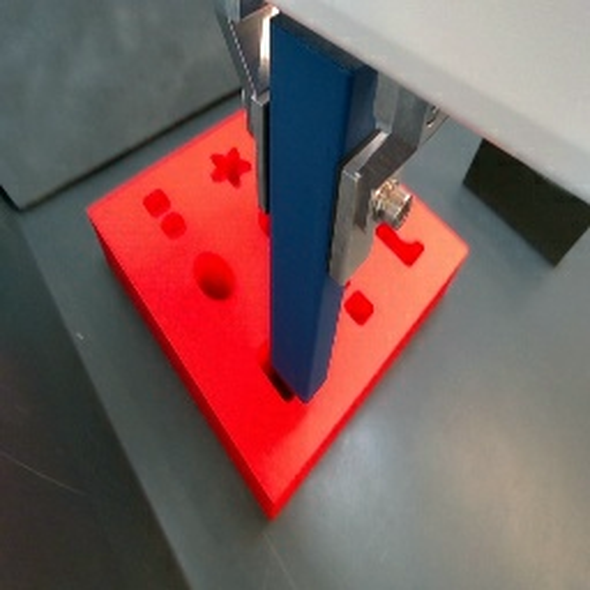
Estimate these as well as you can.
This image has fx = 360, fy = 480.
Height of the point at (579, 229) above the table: 4.0 cm
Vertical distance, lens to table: 27.3 cm
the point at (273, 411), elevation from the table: 4.9 cm
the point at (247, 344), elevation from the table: 4.9 cm
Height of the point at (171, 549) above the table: 0.0 cm
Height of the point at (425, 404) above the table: 0.0 cm
